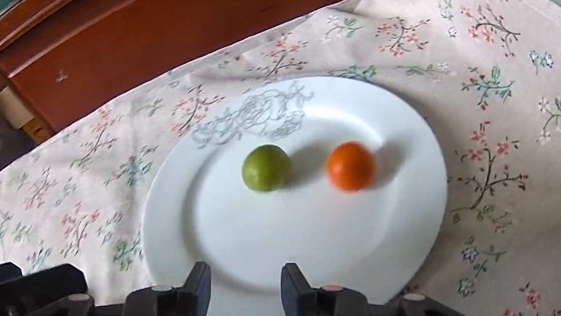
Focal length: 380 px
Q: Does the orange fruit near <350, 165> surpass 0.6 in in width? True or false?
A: True.
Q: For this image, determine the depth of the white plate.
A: 7.9 in.
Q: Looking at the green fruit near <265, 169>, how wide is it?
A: 1.2 in.
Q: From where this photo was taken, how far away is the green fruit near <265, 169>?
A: 9.5 in.
